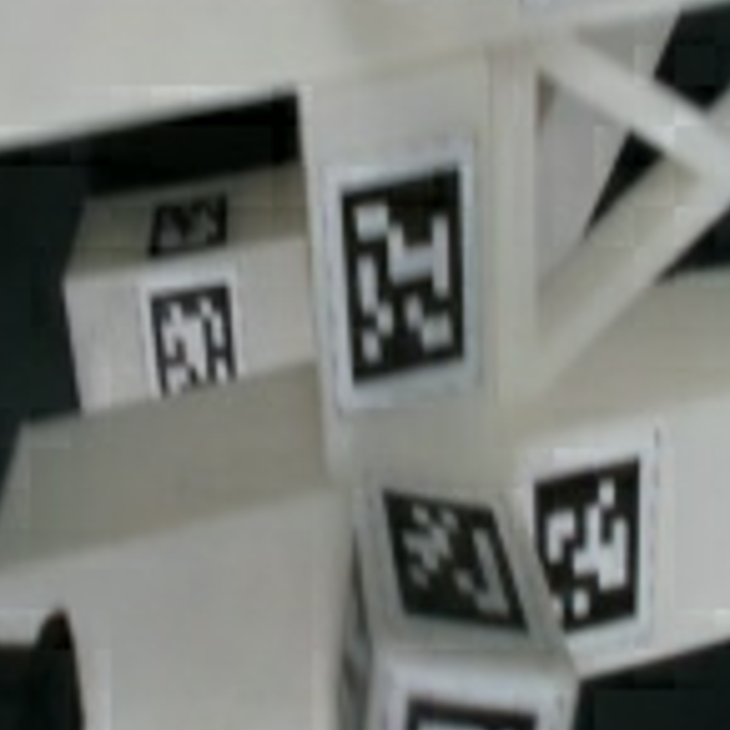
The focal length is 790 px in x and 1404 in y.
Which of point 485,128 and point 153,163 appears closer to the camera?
point 485,128

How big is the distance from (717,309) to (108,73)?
119mm

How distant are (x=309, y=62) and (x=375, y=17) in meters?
0.01

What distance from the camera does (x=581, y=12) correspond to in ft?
0.41

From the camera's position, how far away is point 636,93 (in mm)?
138

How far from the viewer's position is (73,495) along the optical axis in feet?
0.48

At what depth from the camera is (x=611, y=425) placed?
0.474 feet

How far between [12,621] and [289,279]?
8.7cm

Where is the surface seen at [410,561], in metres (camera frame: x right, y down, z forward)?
(0.007, 0.017, 0.125)

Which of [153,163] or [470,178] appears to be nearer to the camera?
[470,178]

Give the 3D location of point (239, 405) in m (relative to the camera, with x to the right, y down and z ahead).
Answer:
(-0.025, 0.004, 0.157)

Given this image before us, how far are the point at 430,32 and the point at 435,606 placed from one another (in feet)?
0.16

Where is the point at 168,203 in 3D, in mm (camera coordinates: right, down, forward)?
(-54, -25, 218)

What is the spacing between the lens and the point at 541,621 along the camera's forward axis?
12.2 cm

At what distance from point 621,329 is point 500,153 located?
0.131ft

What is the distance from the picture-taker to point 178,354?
0.21 metres

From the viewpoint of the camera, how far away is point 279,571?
0.463 ft

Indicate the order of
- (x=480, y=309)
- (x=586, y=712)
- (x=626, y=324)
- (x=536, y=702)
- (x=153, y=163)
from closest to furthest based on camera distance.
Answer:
(x=536, y=702)
(x=480, y=309)
(x=626, y=324)
(x=153, y=163)
(x=586, y=712)

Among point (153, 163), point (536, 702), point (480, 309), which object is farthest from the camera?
point (153, 163)

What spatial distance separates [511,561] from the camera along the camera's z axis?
5.12 inches

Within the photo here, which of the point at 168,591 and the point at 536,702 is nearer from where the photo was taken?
the point at 536,702

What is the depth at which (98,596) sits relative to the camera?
0.454ft
